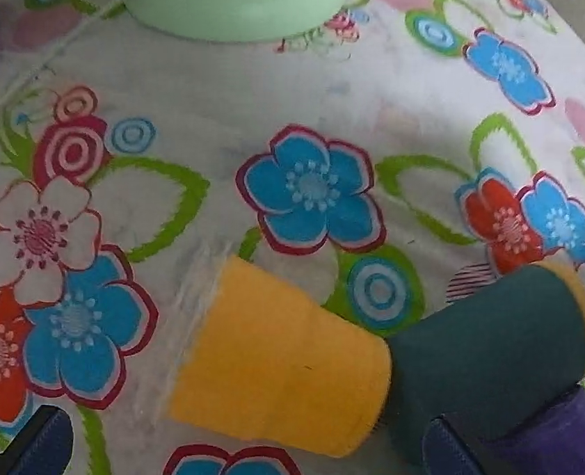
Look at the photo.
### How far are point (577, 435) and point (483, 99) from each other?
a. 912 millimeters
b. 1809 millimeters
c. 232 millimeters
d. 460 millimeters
c.

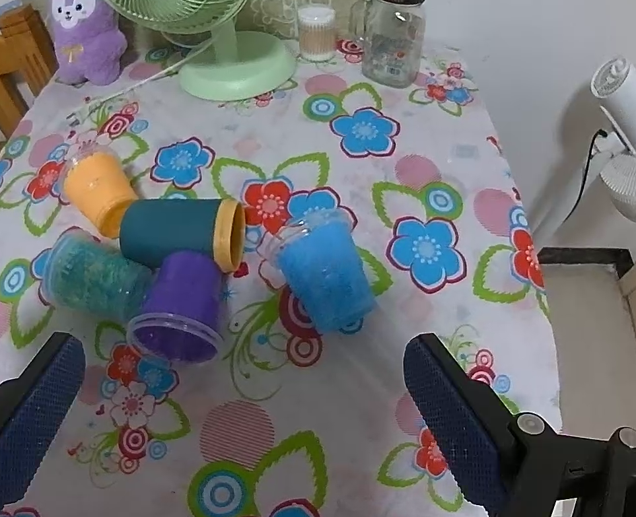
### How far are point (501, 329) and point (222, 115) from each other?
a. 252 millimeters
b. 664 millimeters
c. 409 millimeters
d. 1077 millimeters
c.

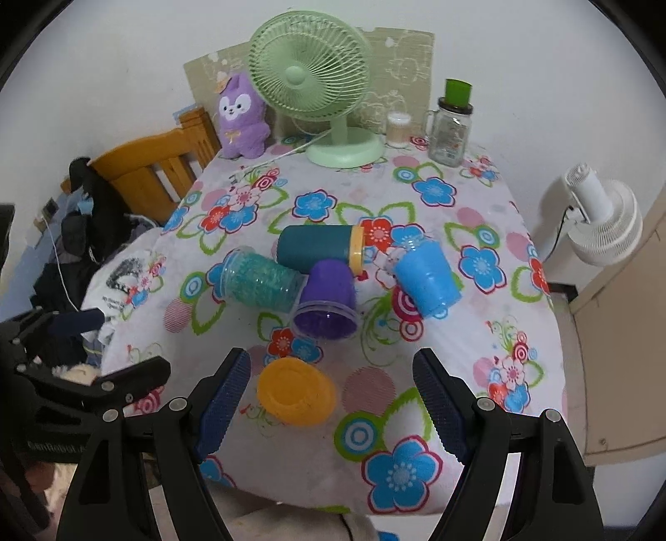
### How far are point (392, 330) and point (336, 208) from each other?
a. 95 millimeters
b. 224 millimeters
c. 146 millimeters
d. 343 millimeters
b.

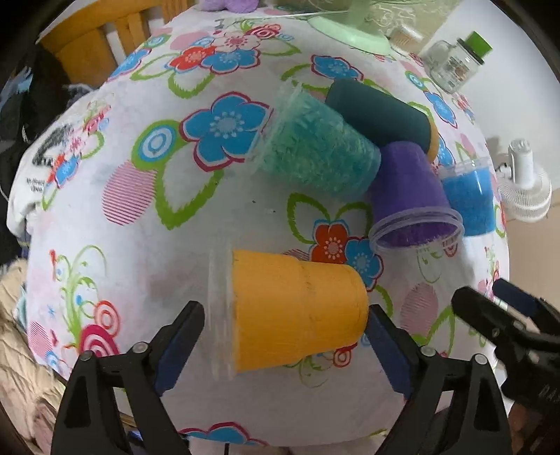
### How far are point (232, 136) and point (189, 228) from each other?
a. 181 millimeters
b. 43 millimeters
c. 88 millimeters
c.

